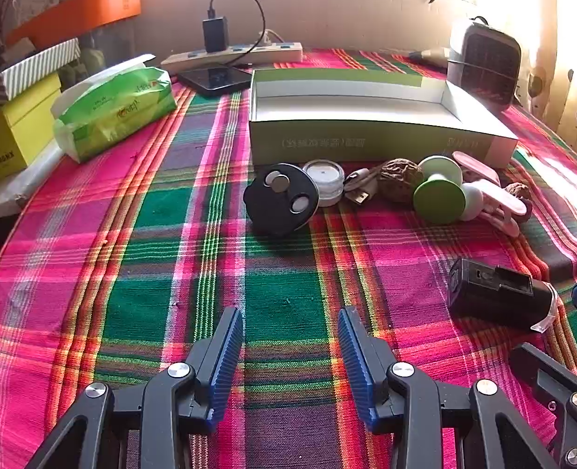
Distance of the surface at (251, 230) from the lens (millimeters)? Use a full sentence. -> Relative to the camera, the surface at (251, 230) sits at a depth of 166 mm.
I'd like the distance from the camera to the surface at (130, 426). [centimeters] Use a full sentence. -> The surface at (130, 426) sits 5.9 cm from the camera.
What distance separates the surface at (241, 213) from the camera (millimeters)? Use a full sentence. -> Measured from the camera, the surface at (241, 213) is 176 mm away.
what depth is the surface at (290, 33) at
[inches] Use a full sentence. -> From the viewpoint of this photo, the surface at (290, 33) is 20.9 in away.
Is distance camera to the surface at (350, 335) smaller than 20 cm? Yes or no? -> Yes
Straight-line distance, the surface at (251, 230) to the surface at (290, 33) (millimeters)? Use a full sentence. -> Between the surface at (251, 230) and the surface at (290, 33), the distance is 578 mm.
